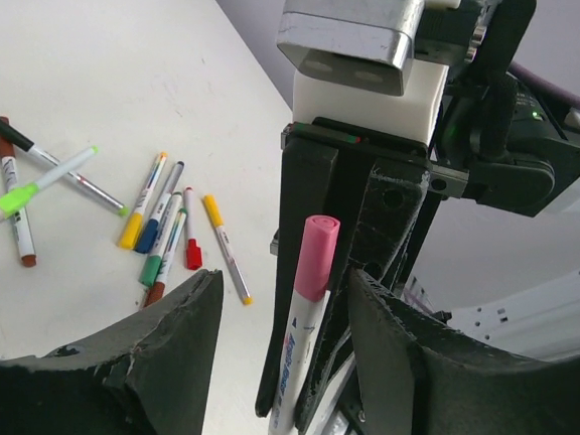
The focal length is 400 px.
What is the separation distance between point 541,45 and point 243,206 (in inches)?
19.80

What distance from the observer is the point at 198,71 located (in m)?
0.613

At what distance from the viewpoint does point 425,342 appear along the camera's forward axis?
0.078m

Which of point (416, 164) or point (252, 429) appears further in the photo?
point (252, 429)

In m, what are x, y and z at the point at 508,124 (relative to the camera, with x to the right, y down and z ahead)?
(0.117, -0.050, 0.214)

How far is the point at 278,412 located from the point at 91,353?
124 mm

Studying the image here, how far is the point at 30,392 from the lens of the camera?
4.2 centimetres

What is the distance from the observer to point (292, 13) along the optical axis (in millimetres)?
122

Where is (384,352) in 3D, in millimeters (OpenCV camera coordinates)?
(21, 30, 88)

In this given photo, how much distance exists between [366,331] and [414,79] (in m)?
0.090

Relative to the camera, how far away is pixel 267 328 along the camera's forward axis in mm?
459

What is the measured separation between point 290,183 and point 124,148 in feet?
1.106

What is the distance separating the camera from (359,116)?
0.525 feet

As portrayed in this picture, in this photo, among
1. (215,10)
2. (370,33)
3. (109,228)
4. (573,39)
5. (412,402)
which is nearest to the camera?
(412,402)

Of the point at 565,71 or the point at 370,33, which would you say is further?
the point at 565,71

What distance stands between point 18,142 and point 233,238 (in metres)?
0.243

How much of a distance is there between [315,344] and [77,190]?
1.010 feet

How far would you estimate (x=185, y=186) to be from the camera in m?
0.476

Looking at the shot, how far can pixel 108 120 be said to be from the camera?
1.444ft

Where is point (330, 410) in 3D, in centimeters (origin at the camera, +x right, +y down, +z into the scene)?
(4.9, 23.3, 46.9)

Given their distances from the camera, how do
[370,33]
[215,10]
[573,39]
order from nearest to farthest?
[370,33]
[573,39]
[215,10]

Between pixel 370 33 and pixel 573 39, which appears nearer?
pixel 370 33

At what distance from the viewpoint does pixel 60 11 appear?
1.535 ft
